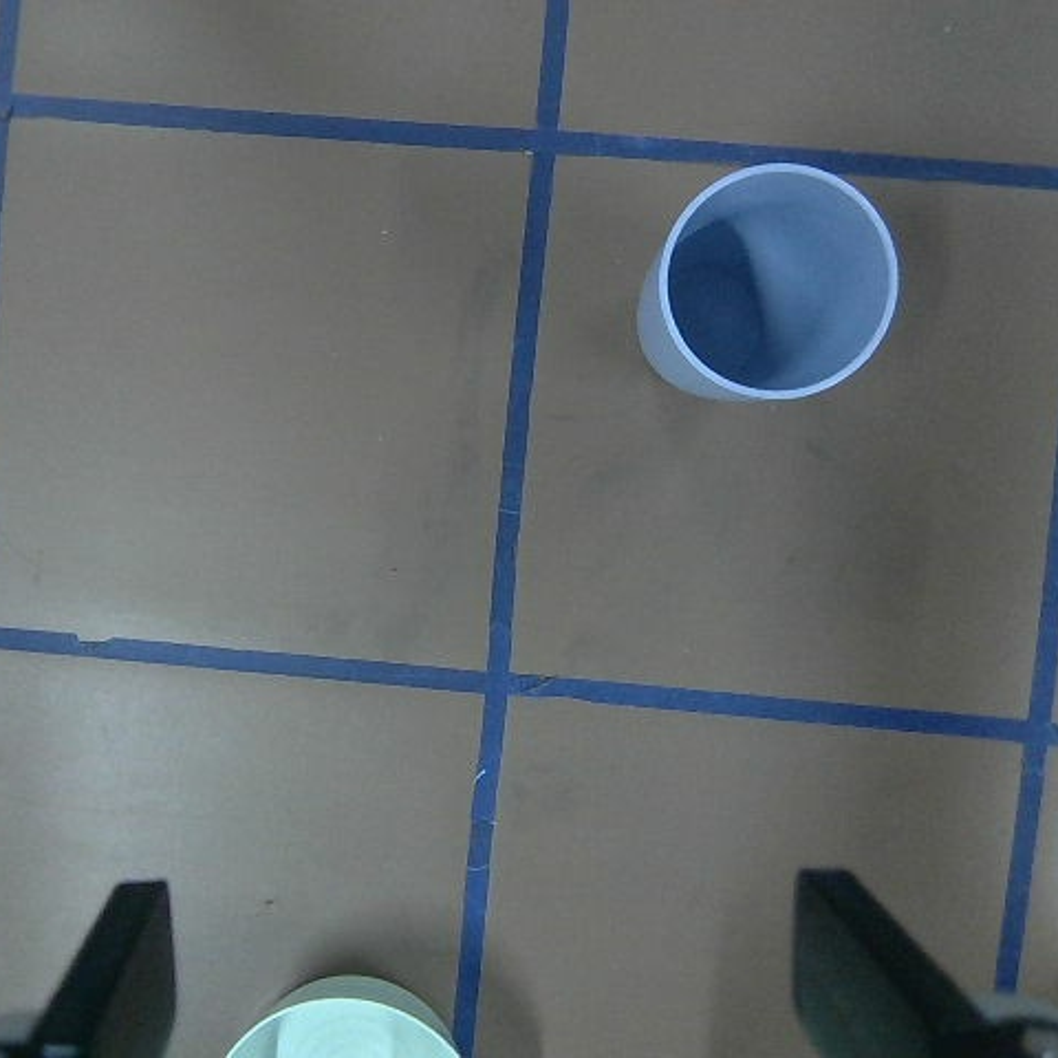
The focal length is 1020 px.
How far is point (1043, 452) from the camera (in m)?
0.439
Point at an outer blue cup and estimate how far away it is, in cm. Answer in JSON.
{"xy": [772, 281], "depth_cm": 42.2}
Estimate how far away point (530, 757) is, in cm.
45.5
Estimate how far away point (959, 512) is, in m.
0.442
